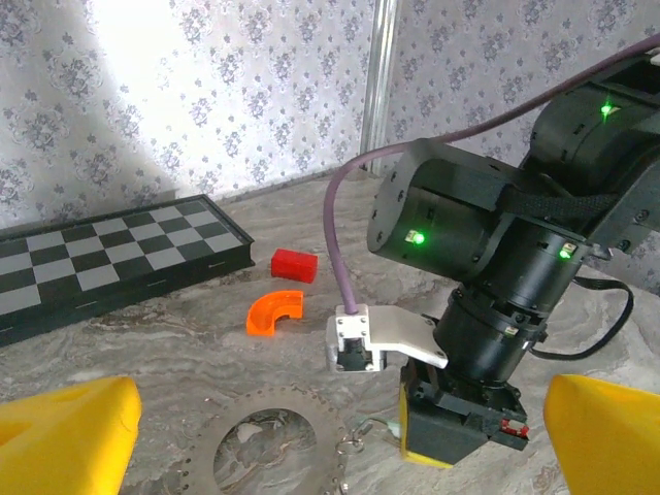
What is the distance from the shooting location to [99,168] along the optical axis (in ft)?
1.990

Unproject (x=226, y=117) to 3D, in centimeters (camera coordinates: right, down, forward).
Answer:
(-19.3, -23.3, 71.8)

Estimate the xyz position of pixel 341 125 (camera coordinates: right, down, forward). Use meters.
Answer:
(0.016, -0.282, 0.929)

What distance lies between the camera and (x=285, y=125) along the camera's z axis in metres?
0.816

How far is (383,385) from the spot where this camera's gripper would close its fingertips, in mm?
351

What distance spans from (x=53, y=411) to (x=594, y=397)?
10.1 centimetres

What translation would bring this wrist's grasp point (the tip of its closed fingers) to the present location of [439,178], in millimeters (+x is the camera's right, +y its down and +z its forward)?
(52, -71, 114)

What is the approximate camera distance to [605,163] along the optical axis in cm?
19.0

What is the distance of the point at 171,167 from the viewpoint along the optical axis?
26.95 inches

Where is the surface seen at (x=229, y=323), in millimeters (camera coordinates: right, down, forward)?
(-126, 90, 484)

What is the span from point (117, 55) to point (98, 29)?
0.118 ft

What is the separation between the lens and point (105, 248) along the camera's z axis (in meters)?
0.529

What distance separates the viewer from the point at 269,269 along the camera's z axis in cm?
58.6

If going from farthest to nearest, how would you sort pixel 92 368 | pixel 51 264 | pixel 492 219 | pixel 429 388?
1. pixel 51 264
2. pixel 92 368
3. pixel 429 388
4. pixel 492 219

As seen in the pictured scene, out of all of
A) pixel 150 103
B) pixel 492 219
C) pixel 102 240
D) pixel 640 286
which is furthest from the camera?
pixel 640 286

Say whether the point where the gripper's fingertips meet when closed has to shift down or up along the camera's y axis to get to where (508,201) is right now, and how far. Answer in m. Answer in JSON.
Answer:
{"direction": "up", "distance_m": 0.059}

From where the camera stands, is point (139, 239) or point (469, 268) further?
point (139, 239)

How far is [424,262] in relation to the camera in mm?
224

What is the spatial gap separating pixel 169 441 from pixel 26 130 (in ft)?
1.483

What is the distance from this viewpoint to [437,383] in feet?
0.783

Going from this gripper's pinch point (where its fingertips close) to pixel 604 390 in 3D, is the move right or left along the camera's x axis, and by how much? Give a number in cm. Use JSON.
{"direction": "right", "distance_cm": 5.3}

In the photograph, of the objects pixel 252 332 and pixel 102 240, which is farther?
pixel 102 240

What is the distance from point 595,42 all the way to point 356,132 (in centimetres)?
49.9

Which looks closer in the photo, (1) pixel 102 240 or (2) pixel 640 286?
(1) pixel 102 240

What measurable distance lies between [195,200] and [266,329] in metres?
0.299

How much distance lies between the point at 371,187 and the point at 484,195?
0.668 m

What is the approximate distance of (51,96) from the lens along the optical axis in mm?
530
